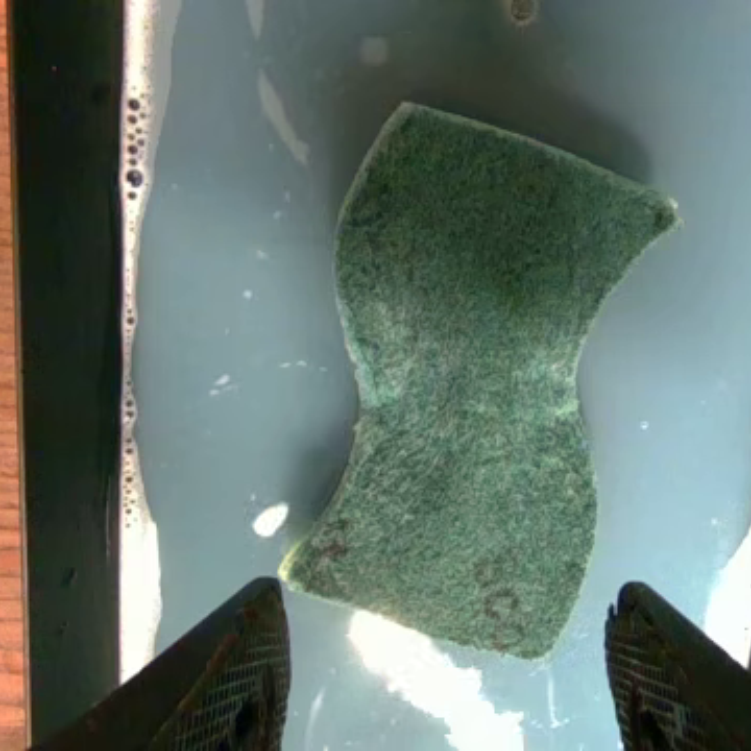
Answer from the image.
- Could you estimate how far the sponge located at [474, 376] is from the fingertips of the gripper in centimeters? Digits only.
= 6.6
